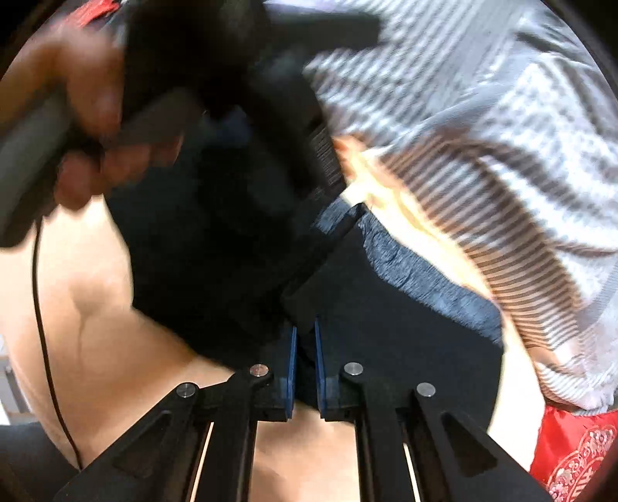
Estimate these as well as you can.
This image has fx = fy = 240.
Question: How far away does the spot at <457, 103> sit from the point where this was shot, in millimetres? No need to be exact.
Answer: 174mm

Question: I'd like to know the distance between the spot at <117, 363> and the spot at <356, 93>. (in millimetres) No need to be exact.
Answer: 349mm

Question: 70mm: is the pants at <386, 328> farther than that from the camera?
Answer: yes

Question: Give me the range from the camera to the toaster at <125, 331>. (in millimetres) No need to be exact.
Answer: not in view

